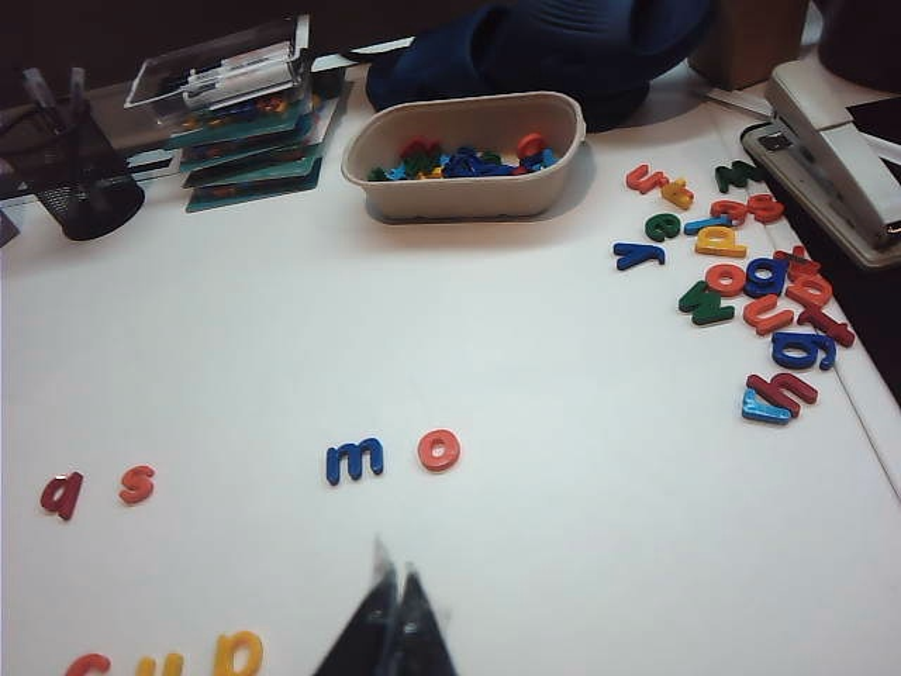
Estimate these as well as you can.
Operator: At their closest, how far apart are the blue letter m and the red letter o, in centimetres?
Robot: roughly 2 centimeters
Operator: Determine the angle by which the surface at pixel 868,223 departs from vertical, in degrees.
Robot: roughly 1°
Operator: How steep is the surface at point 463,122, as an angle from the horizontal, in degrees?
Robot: roughly 82°
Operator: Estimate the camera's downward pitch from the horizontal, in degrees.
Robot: roughly 47°
